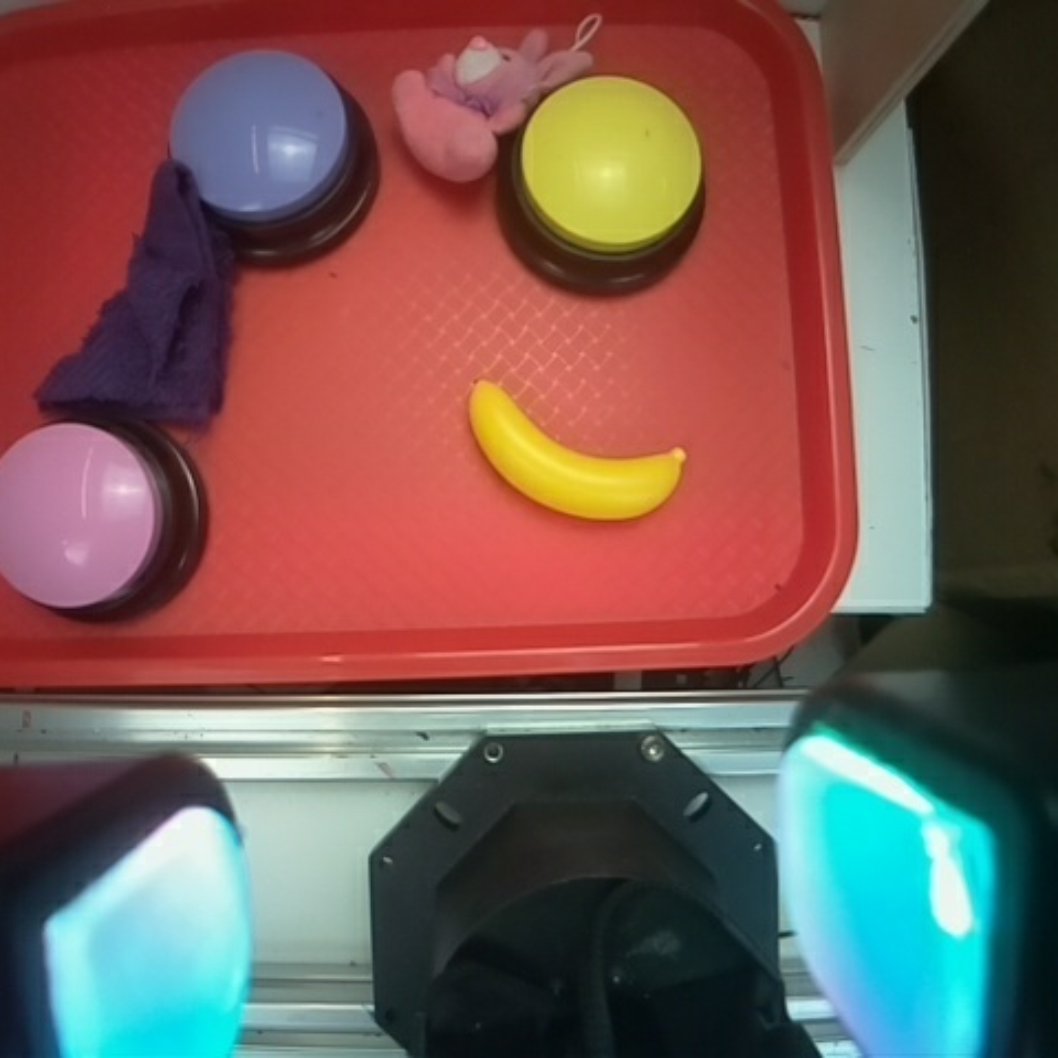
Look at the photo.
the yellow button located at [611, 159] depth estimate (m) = 0.270
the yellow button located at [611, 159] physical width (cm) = 7.0
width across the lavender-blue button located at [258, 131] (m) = 0.068
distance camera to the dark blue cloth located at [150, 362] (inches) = 10.9
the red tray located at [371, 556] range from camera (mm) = 298
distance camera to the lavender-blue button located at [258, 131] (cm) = 26.8
